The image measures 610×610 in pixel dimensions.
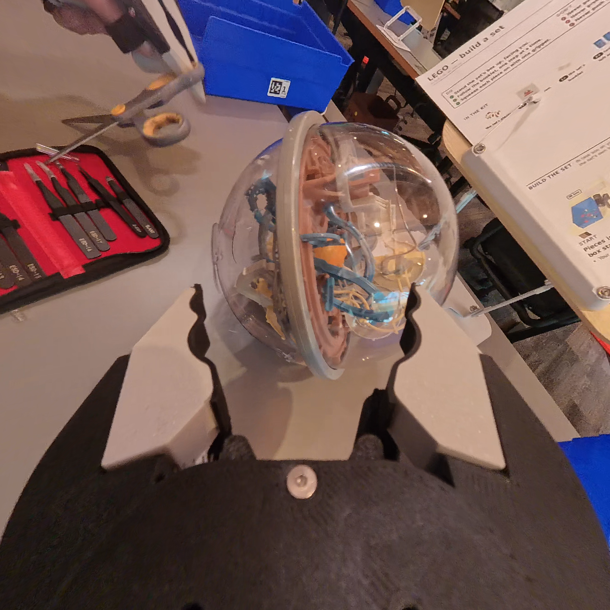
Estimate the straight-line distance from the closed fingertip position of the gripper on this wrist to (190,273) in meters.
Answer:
0.18

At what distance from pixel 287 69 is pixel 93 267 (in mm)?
469

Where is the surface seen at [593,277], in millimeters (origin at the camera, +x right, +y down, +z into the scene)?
(268, -25, 237)

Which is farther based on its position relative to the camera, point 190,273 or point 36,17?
point 36,17

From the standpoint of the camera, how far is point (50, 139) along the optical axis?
29.0cm

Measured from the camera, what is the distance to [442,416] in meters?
0.07

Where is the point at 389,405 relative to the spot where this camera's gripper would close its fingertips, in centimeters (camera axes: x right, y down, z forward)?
(2.4, 4.4, -7.7)

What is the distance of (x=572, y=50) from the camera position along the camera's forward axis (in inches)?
11.23

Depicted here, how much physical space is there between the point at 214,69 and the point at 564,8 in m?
0.46

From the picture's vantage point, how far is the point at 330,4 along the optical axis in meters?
1.79

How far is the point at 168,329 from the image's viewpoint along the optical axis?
93 mm

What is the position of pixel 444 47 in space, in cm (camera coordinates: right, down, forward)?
(167.2, -308.7, 307.2)

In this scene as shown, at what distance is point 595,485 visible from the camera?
0.25 meters

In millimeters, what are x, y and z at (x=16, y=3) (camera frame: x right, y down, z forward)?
(-412, -432, 366)

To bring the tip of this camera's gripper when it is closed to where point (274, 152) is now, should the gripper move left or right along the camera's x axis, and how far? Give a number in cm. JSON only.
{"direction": "left", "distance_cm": 2.1}

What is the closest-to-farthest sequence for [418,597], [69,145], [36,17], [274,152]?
1. [418,597]
2. [274,152]
3. [69,145]
4. [36,17]

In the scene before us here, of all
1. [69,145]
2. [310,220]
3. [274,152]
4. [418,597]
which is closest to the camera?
[418,597]

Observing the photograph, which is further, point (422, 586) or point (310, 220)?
point (310, 220)

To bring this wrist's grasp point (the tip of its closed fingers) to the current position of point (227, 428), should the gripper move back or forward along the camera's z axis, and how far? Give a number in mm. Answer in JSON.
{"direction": "forward", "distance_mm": 72}

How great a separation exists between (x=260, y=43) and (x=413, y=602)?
58.7 cm

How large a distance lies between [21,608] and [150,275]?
266mm

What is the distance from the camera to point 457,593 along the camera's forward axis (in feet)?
0.12

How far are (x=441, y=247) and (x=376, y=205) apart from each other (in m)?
0.05

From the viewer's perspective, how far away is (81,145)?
294 mm

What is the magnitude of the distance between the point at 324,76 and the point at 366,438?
0.64 m

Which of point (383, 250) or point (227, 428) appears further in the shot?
point (227, 428)

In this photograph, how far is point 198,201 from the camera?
13.02 inches
